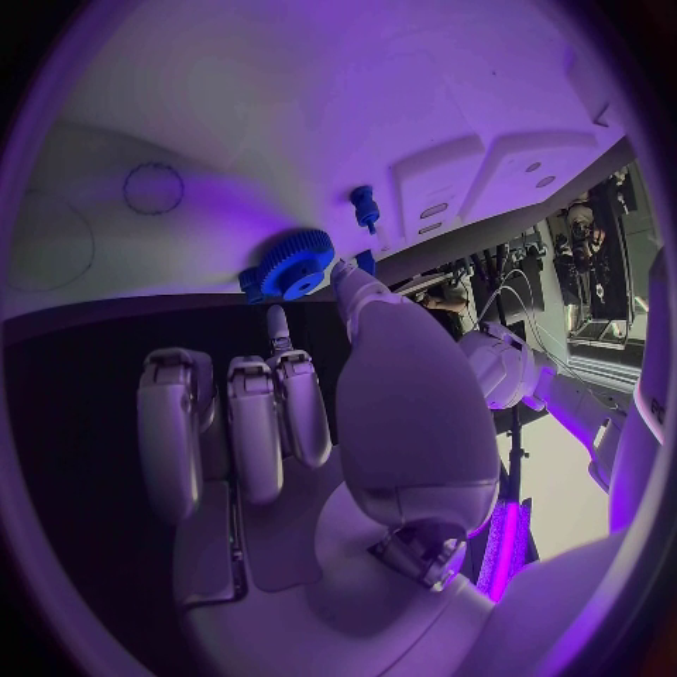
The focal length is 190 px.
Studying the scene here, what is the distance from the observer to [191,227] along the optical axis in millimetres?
72

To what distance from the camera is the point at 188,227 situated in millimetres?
71

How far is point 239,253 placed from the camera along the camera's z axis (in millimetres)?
117

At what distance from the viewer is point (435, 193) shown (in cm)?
10.3

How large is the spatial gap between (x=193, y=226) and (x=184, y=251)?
22 mm

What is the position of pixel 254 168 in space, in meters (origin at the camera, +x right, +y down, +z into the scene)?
(-0.031, -0.054, 0.061)

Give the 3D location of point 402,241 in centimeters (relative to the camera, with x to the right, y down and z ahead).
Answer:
(8.1, -9.0, 20.3)

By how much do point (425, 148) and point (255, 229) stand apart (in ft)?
0.329

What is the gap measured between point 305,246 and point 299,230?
11 mm

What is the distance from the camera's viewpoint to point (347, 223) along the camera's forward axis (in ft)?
0.443

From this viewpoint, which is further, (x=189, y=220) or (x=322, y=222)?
(x=322, y=222)

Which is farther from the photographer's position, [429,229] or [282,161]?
[429,229]

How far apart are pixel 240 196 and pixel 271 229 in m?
0.037

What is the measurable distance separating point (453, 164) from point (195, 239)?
0.143m

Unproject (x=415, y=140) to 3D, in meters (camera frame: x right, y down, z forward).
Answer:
(0.039, -0.075, 0.066)

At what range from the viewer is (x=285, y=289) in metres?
0.137

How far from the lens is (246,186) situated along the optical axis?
6.8 cm

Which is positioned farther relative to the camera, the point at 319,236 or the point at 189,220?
the point at 319,236

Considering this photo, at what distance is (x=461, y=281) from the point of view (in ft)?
3.976

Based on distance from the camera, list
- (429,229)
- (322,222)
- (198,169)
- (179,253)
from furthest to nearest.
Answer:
1. (429,229)
2. (322,222)
3. (179,253)
4. (198,169)

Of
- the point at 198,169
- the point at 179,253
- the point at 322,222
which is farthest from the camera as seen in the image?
the point at 322,222

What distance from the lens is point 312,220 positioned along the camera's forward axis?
4.57 inches

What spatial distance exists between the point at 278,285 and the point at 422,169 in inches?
4.61
